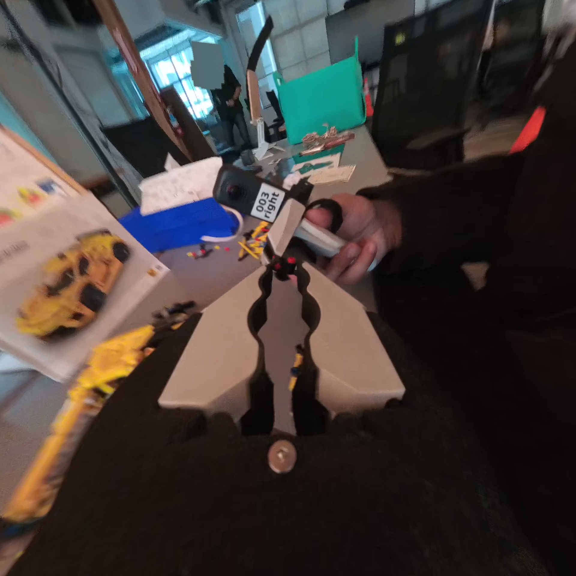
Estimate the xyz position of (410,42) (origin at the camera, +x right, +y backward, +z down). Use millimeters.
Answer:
(493, -975, -992)

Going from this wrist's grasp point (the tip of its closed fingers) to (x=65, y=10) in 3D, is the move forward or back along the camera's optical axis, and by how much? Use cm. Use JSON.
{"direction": "forward", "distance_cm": 358.4}

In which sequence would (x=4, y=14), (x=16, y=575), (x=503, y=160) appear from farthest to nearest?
(x=4, y=14) → (x=503, y=160) → (x=16, y=575)

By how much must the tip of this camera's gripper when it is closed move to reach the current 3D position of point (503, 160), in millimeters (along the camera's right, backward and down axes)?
(224, -99, -118)

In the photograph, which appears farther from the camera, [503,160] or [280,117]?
[280,117]

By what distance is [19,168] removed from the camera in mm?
407

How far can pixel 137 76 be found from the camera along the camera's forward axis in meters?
3.438

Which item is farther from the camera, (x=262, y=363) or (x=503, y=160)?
(x=503, y=160)

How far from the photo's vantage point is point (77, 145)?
12.411 feet

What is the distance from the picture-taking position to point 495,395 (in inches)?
6.70

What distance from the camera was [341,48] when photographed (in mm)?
4729

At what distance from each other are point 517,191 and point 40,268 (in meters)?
0.592

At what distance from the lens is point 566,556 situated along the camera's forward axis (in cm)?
11.4

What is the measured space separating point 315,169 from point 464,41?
0.693 m

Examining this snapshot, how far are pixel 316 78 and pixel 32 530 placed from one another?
1.501m

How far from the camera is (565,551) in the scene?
0.378 feet

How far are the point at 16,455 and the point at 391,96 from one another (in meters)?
1.533

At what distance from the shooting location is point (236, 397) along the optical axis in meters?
0.067

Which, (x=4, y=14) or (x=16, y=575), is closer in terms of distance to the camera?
(x=16, y=575)

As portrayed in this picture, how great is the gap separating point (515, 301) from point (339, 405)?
0.947 ft

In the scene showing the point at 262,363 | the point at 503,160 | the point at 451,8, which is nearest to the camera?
the point at 262,363

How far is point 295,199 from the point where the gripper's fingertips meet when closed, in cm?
7.3

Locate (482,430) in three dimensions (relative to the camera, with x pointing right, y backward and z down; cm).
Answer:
(12.7, -15.7, 9.3)

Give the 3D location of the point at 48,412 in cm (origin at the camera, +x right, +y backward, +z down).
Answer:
(-29.8, -30.1, 15.5)

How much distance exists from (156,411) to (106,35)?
22.807 feet

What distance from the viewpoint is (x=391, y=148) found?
112.0 centimetres

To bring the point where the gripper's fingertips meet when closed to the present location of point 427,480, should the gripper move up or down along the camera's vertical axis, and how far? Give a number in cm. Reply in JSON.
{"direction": "down", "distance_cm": 5.1}
